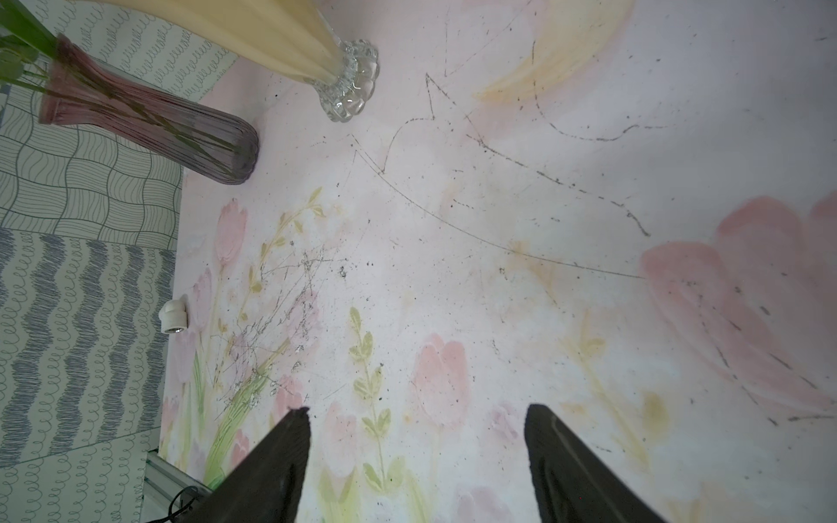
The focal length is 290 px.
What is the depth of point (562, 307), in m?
0.20
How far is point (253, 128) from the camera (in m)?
0.48
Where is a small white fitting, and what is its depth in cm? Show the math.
Location: (174, 317)
Edge pixels: (170, 301), (175, 333)
Size in pixels = sqrt((175 - 170)^2 + (333 - 301)^2) = 32 px
True size: about 5.8 cm
Depth = focal length * true size / size in pixels = 290 * 5.8 / 32 = 52.6 cm
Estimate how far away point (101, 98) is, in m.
0.34
